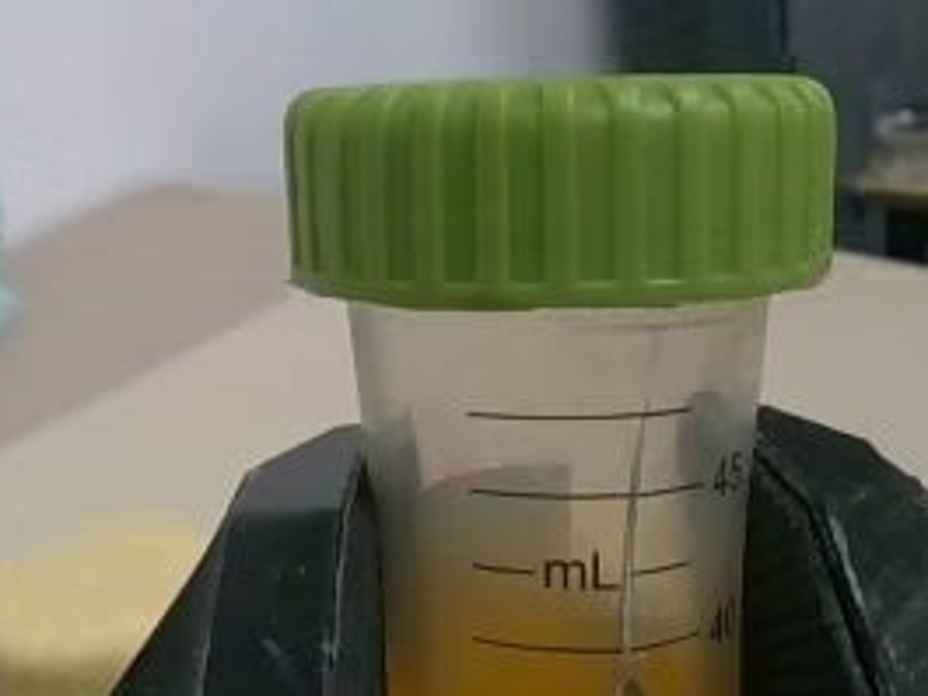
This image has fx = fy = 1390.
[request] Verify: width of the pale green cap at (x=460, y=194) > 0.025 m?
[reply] Nope
